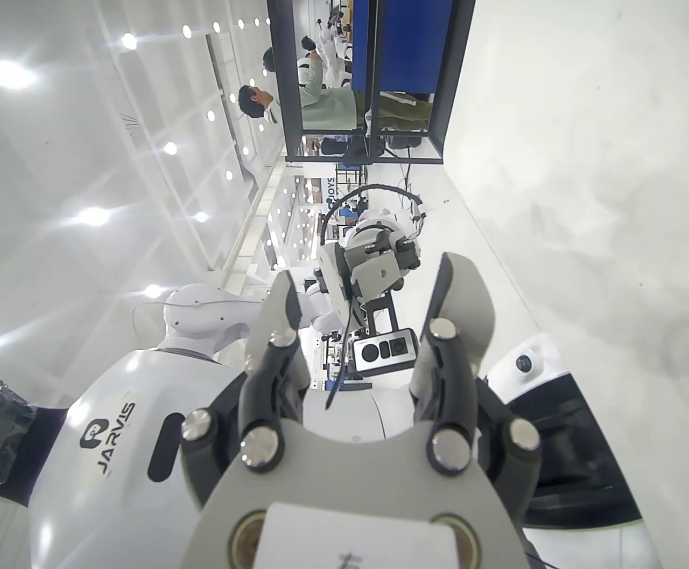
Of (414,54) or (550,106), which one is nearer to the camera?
(550,106)

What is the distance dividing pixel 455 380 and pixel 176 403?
351 mm

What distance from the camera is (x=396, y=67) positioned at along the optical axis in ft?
4.323

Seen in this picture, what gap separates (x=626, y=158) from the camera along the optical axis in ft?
0.526

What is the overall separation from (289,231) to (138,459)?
6.325 metres

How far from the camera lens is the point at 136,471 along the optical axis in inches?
9.23

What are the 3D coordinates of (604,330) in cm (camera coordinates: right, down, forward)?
(18.5, 4.1, 17.9)

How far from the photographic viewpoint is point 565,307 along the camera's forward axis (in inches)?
8.45

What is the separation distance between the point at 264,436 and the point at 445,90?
1584mm

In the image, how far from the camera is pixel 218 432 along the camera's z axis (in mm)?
67

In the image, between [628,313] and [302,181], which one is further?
[302,181]

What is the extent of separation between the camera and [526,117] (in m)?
0.260

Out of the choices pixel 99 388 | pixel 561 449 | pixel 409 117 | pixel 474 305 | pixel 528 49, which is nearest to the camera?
pixel 474 305

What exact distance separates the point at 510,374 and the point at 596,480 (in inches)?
11.16

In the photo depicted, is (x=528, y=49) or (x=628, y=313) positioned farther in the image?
(x=528, y=49)

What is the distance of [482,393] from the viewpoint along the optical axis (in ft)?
0.258

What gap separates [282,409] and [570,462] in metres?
0.769

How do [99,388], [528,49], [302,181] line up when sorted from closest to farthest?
[528,49], [99,388], [302,181]

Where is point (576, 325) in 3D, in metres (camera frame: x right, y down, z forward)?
(0.184, 0.041, 0.203)

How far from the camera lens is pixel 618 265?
0.168 m

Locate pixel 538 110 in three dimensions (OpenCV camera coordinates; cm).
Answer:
(18.5, -16.2, 24.3)

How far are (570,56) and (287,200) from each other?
650.8cm

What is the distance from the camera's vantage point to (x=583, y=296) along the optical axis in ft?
0.648
